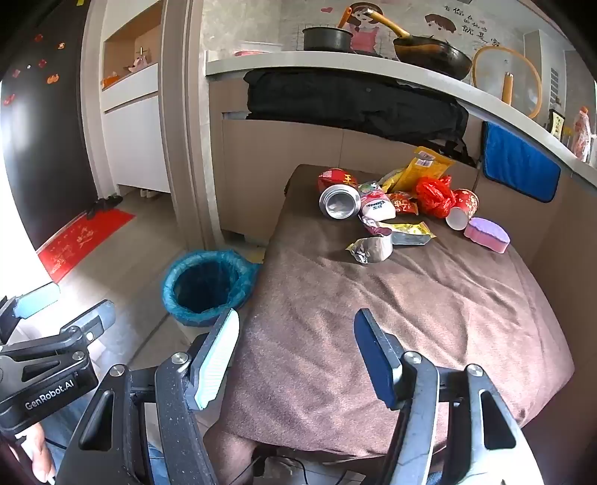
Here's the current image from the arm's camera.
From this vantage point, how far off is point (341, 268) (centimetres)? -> 28.0 centimetres
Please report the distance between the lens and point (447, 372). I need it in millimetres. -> 68 millimetres
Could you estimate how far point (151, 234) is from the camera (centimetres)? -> 114.2 centimetres
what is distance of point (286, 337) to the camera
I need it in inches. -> 8.1 inches
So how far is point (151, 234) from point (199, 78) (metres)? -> 0.912 metres
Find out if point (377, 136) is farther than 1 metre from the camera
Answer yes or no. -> no
